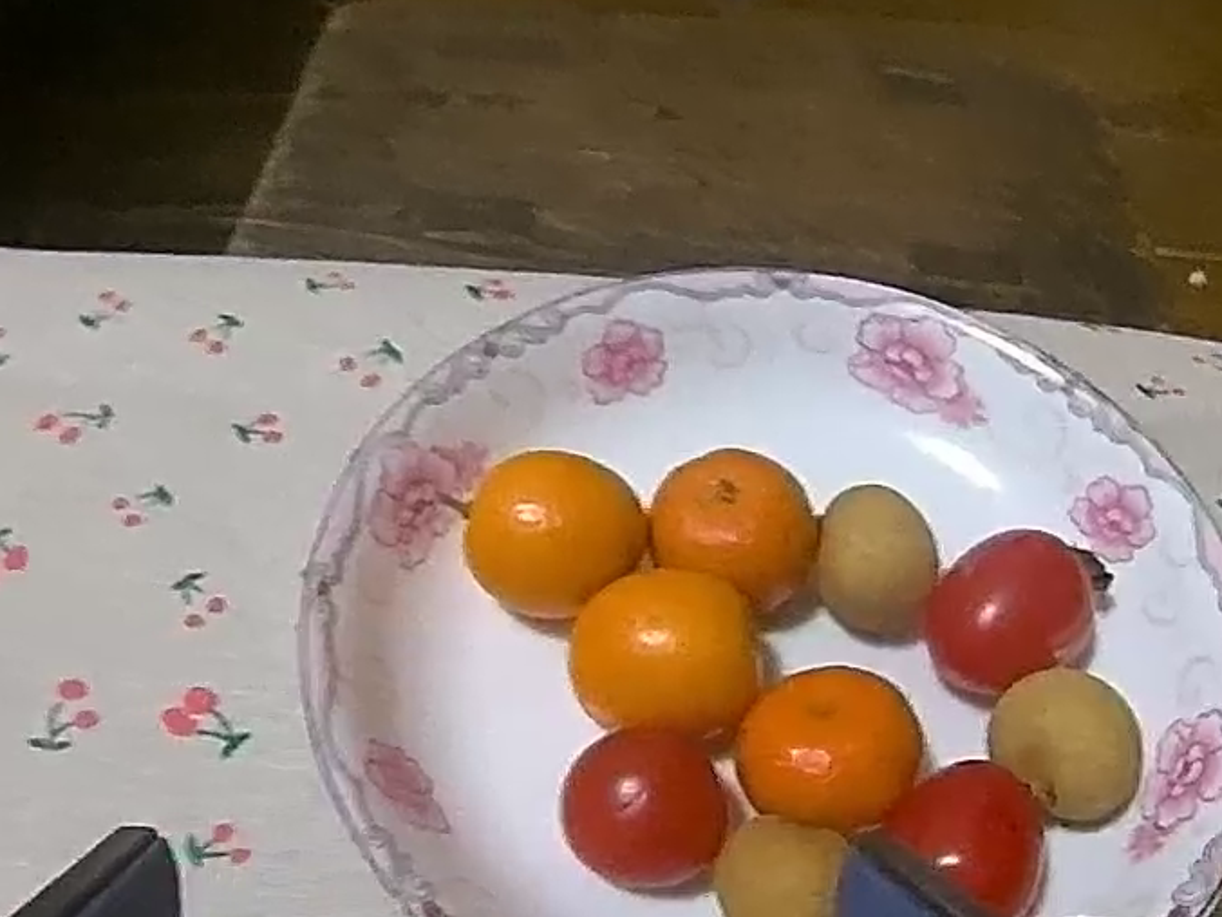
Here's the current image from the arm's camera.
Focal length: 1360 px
To move the red tomato at (646,811) onto the spot of the small tan round fruit at (1067,729) by the shortest path, which way does it go in the image, right or left?
=> Right
Which of the small tan round fruit at (1067,729) or the red tomato at (646,811) would a right-to-left scan of the image pass over second?
=> The red tomato
